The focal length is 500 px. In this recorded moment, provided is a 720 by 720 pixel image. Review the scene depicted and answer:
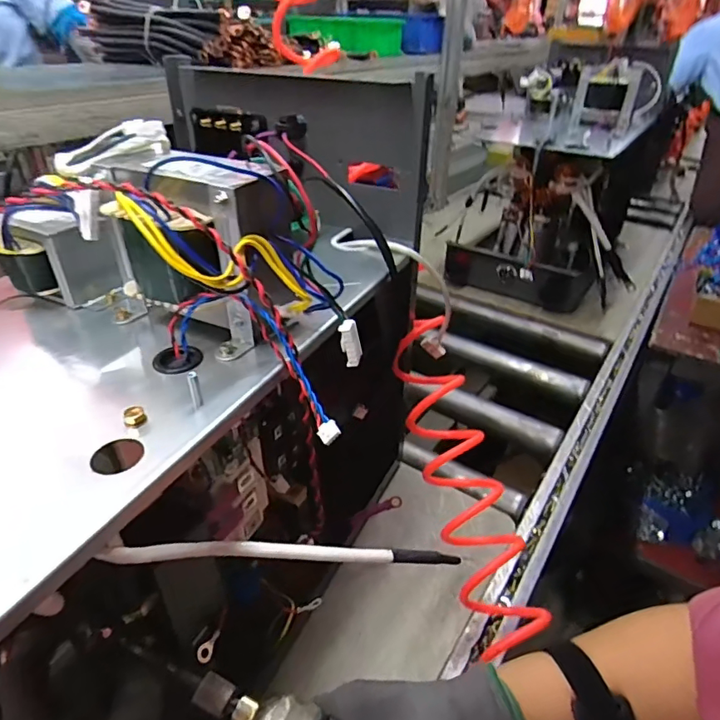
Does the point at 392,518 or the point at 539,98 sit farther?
the point at 539,98

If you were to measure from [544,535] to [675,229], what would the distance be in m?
1.191

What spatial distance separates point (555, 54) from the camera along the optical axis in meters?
1.163

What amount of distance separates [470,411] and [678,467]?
689 mm

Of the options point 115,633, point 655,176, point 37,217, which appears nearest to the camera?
point 115,633

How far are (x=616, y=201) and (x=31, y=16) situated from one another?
1587 mm

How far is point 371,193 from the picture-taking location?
0.471 m

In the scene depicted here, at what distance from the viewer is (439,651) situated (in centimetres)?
45.1

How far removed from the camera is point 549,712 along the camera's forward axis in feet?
0.975

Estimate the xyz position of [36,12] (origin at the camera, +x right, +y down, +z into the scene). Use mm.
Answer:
(-855, -922, 1339)

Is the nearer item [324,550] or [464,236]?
[324,550]

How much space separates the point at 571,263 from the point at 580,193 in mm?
155

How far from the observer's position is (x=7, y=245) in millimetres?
341

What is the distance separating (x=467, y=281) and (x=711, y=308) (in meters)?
0.436

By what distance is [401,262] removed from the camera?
45.8 cm

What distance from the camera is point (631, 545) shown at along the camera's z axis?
3.458ft

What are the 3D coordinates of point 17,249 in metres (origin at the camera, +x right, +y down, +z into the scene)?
(-0.232, -0.075, 0.341)

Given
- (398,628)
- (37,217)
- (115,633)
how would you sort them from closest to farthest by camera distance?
1. (115,633)
2. (37,217)
3. (398,628)

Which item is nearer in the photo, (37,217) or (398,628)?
(37,217)

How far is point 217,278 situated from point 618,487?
3.684ft

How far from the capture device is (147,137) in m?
0.318

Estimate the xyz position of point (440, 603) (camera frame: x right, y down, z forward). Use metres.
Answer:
(0.078, 0.237, 0.483)

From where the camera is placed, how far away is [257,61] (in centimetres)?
85.0
